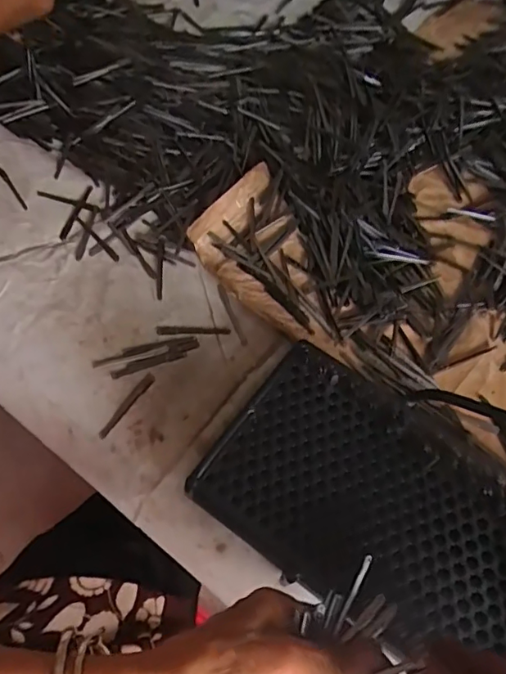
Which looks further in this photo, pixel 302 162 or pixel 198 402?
pixel 302 162

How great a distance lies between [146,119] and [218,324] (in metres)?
0.255

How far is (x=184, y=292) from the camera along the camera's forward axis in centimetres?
51.9

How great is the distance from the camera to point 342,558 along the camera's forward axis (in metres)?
0.354

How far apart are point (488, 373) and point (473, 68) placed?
0.388 meters

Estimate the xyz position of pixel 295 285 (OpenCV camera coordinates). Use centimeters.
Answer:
(4.0, -4.9, 51.4)

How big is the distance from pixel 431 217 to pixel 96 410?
38.6 cm

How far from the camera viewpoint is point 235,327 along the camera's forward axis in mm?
508

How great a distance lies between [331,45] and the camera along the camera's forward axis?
0.646 metres

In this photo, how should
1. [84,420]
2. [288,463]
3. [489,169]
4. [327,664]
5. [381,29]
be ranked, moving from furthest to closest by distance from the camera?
[381,29], [489,169], [84,420], [288,463], [327,664]

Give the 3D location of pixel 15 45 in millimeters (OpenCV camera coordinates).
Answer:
(-296, -364, 668)

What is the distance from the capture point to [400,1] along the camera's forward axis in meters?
0.721

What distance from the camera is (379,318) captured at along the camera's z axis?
502mm

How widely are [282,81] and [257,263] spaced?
0.241 metres

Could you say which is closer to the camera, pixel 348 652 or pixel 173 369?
pixel 348 652

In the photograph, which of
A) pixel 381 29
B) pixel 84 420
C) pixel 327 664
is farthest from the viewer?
pixel 381 29

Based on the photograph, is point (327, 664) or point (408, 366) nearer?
point (327, 664)

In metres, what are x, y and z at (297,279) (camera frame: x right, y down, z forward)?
(0.043, -0.056, 0.517)

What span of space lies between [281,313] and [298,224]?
0.332 ft

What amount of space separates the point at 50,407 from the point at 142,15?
531 millimetres

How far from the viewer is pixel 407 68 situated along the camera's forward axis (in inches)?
24.44

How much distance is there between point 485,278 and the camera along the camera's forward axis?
0.527 metres

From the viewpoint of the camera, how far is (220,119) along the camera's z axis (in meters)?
0.593
